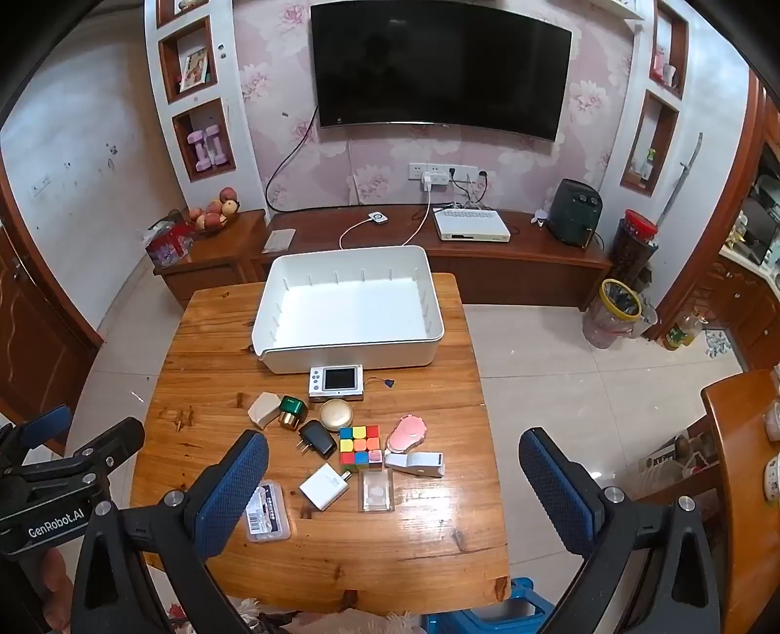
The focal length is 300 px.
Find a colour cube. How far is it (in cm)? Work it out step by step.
Location: (359, 443)
Edge pixels: (339, 451), (380, 445)
Apparent size = √((380 - 339)² + (451 - 445)²) = 41 px
True size ≈ 5.4 cm
Depth = focal length × true size / apparent size = 300 × 5.4 / 41 = 39.5 cm
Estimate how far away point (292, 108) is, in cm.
94.0
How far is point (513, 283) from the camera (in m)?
1.33
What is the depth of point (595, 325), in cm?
125.3
